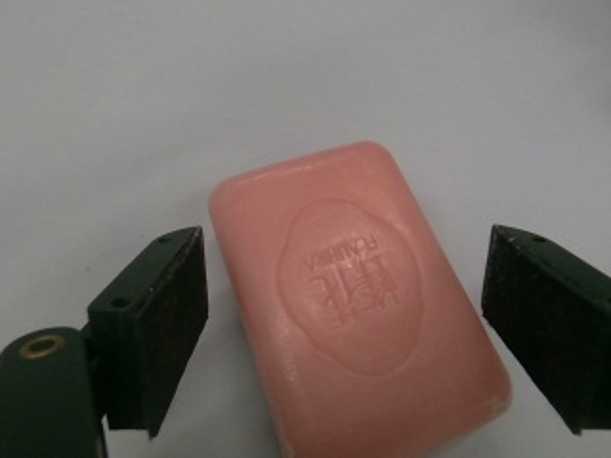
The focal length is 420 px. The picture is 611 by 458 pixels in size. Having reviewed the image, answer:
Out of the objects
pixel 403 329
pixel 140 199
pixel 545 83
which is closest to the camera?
pixel 403 329

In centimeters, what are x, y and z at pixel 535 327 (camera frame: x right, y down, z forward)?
(4.4, 1.9, 7.9)

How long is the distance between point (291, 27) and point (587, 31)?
0.124 meters

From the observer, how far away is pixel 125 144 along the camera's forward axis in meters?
0.144

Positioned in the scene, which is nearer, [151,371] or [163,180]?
[151,371]

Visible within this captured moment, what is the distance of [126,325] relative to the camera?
62 mm

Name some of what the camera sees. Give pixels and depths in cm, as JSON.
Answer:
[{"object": "pink soap bar", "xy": [356, 308], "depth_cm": 9.6}]

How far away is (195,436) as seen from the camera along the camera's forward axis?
0.108m

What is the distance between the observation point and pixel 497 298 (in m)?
0.092

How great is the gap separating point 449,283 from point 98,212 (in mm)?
108

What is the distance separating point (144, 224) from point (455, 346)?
9.8cm

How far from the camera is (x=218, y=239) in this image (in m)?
0.108

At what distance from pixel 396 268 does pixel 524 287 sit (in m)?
0.028

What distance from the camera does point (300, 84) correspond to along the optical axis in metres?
0.157

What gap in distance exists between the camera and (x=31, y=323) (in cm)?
11.8

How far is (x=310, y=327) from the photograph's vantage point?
0.307 feet

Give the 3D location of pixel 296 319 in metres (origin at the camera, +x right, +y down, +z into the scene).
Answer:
(-0.002, 0.021, 0.094)
